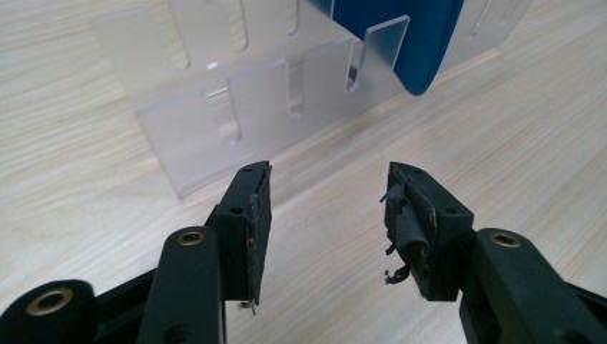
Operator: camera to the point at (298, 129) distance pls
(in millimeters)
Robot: 188 mm.
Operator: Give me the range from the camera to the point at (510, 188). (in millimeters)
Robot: I'd estimate 194 mm.
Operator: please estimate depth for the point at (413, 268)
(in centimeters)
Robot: I'd say 8.4 cm.
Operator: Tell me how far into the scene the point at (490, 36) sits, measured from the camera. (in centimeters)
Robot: It's roughly 24.8 cm from the lens.
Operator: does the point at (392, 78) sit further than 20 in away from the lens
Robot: no
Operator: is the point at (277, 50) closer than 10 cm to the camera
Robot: no
